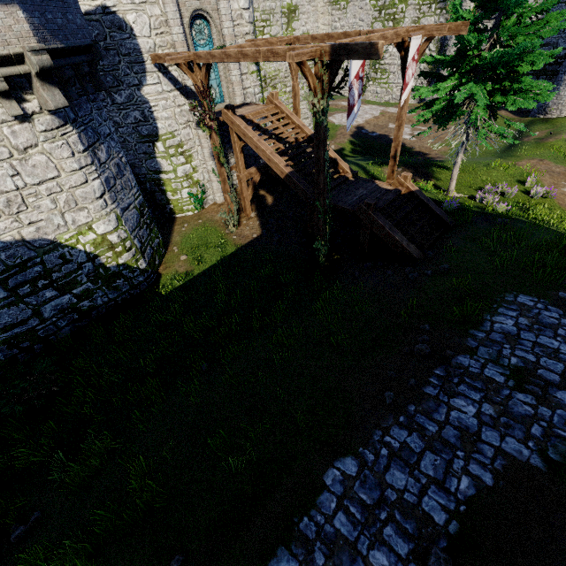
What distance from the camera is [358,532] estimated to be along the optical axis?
416 centimetres

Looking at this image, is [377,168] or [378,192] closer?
[378,192]

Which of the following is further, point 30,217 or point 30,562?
point 30,217

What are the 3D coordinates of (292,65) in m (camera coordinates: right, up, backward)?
(0.47, 11.08, -14.44)

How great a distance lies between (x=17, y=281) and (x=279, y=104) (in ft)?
45.1

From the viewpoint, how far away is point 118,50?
12445 millimetres

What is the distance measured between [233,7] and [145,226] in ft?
40.3

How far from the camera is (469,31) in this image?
34.9 ft

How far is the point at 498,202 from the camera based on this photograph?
13.3 metres

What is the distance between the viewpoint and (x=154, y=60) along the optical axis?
1282 cm

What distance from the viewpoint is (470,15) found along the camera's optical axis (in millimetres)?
10945

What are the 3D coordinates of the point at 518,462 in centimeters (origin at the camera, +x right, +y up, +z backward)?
(359, -273, -432)

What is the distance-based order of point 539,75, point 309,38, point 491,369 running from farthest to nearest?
point 539,75, point 309,38, point 491,369

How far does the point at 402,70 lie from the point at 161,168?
12667 mm

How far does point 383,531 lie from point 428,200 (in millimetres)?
11991

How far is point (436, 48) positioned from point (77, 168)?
3383 cm

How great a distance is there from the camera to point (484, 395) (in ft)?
17.0

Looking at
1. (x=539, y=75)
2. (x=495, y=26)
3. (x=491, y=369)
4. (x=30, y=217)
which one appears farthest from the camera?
(x=539, y=75)

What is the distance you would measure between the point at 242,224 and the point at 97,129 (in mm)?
7864

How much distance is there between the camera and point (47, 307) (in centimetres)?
1040

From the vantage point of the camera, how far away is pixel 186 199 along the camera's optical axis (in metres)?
17.2

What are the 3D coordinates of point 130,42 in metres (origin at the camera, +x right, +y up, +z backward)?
(-6.62, 10.42, -12.28)

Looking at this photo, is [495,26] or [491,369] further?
[495,26]
